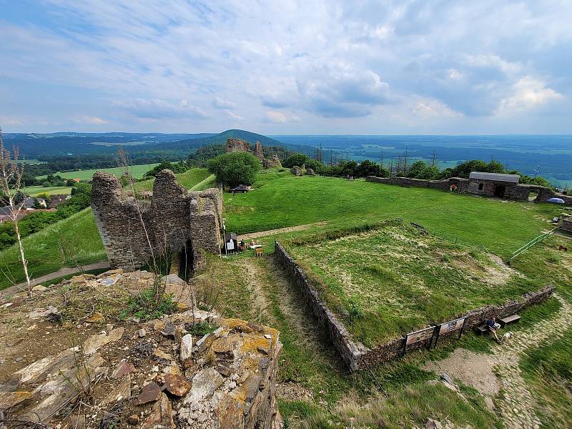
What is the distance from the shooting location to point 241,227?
20766 mm

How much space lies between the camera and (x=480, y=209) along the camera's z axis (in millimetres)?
23156

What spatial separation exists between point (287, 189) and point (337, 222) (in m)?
12.3

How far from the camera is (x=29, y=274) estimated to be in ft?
49.7

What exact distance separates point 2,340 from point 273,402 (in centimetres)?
495

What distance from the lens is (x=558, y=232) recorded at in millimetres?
17750

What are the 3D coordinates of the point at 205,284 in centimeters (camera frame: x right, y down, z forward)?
(-324, 283, 1002)

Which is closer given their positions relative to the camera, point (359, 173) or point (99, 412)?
point (99, 412)

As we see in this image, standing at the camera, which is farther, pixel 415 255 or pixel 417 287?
pixel 415 255

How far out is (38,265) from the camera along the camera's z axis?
16797mm

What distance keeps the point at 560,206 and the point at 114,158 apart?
3448cm

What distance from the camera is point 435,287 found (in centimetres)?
1098

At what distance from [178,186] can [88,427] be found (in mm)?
13163

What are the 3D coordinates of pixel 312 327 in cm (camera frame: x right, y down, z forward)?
(98, 428, 940)

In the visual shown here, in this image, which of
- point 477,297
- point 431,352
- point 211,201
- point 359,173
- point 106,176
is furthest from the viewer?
point 359,173

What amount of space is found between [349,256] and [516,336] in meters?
7.28

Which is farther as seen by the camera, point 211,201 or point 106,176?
point 211,201

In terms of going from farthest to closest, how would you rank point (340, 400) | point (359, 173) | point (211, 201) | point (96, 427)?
point (359, 173), point (211, 201), point (340, 400), point (96, 427)

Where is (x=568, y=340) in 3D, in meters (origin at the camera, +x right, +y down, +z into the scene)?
(9.96, 4.45, 8.77)

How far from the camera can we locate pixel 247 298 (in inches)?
442

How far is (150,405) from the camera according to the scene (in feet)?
10.8

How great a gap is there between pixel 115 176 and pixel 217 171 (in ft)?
78.0

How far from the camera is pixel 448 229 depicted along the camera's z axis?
60.8ft
